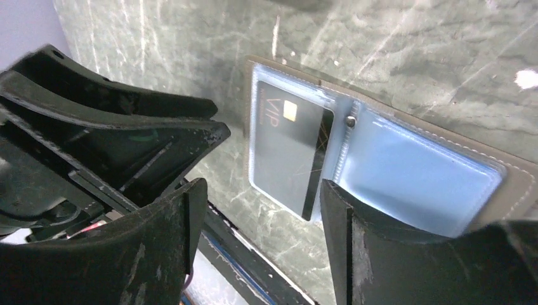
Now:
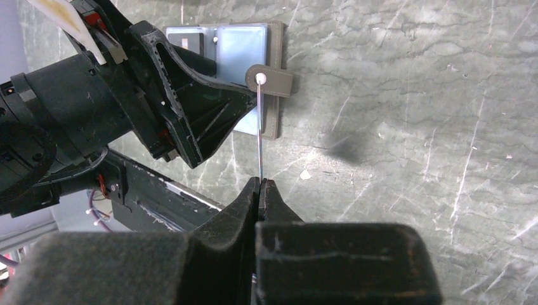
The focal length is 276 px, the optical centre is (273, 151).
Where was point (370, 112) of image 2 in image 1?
out of view
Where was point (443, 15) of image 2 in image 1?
out of view
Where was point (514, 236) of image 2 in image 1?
out of view
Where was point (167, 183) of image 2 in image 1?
[235, 232]
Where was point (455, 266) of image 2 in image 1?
out of view
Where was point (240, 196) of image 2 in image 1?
on the gripper
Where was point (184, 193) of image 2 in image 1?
[256, 253]
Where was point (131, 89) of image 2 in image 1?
moved
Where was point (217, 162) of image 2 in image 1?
[309, 255]
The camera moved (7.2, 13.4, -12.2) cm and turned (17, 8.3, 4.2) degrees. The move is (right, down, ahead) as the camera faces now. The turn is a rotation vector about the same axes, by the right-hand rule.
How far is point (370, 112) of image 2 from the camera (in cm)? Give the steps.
Same point in image 1: out of view, so can't triangulate
Depth ≈ 20.8 cm
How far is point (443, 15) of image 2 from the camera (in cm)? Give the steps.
Same point in image 1: out of view, so can't triangulate
Depth ≈ 17.1 cm
